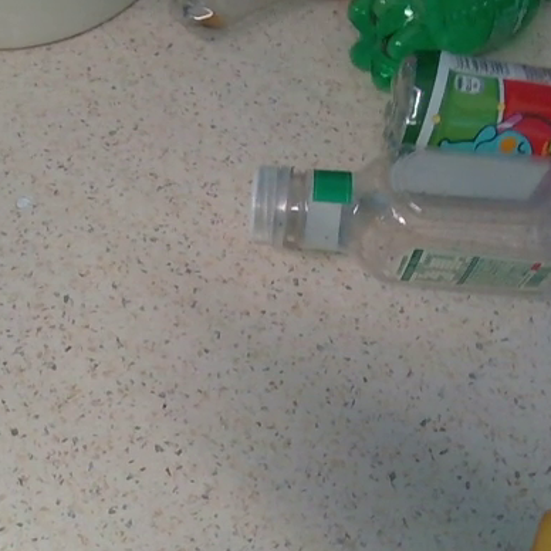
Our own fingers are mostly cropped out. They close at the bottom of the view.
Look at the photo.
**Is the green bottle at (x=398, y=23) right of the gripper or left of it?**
right

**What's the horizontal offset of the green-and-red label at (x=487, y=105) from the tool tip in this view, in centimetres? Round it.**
12 centimetres to the right

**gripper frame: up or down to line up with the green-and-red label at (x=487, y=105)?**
up

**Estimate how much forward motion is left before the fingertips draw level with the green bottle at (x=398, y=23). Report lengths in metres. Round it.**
about 0.30 metres

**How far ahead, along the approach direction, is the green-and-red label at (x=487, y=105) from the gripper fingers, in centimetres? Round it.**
about 23 centimetres

